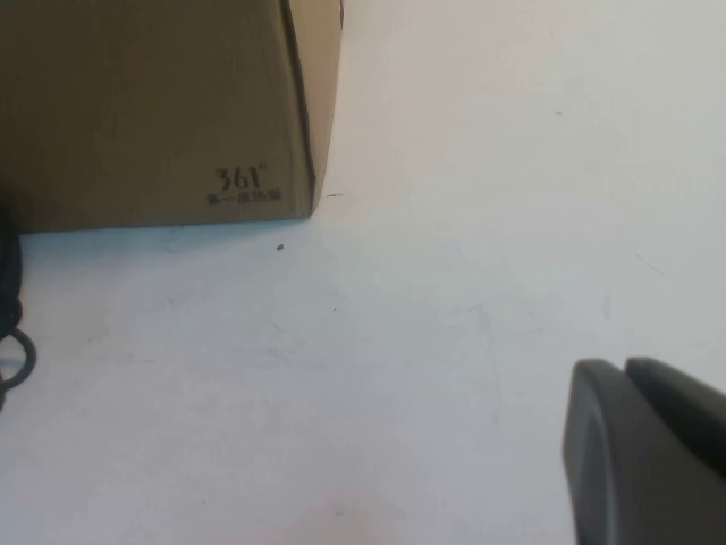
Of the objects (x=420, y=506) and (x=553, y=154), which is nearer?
(x=420, y=506)

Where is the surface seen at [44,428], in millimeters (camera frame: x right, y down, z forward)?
(-121, 58, 270)

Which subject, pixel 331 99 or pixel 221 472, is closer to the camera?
pixel 221 472

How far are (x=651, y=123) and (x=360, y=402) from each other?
9.76 inches

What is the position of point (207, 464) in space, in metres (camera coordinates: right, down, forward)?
(-0.054, 0.068, 0.253)

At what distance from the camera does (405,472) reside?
0.799 ft

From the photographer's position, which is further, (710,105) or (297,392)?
(710,105)

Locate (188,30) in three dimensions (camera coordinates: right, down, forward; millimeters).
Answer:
(-63, -97, 266)

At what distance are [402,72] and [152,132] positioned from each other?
0.674ft

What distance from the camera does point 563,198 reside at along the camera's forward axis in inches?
13.73

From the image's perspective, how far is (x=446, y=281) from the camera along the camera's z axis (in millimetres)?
312

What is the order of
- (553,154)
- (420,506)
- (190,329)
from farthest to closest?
(553,154) → (190,329) → (420,506)

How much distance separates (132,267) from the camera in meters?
0.336

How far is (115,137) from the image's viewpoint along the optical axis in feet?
1.009

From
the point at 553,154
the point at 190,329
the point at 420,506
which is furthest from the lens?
the point at 553,154

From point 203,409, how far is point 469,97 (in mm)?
261

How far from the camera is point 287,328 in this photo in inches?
11.76

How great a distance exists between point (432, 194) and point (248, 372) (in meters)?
0.142

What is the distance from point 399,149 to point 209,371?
17.8cm

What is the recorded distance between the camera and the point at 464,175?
1.210 feet

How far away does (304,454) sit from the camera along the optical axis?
252 millimetres

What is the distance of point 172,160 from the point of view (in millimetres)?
317

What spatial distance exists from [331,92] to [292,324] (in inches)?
6.74
